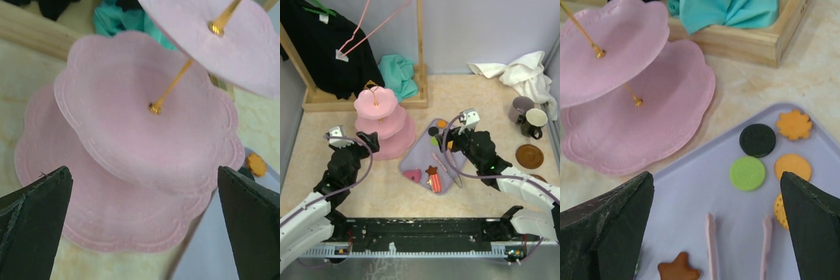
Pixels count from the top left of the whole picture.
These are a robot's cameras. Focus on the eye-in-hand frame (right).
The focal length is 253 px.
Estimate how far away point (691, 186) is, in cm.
32.3
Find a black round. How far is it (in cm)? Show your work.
Pixel: (757, 140)
Opposite edges: (739, 140), (776, 140)
Span in pixels = 776 - 739 = 37 px
Actual span ≈ 4.7 cm
Distance = focal length × actual span / span in pixels = 253 × 4.7 / 37 = 32.1 cm
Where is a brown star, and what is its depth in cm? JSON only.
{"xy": [678, 268], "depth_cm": 26.9}
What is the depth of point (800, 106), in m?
0.329
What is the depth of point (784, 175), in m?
0.143
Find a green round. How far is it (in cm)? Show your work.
Pixel: (748, 172)
Opposite edges: (729, 173), (766, 173)
Span in pixels = 766 - 729 = 37 px
Actual span ≈ 4.5 cm
Distance = focal length × actual span / span in pixels = 253 × 4.5 / 37 = 30.8 cm
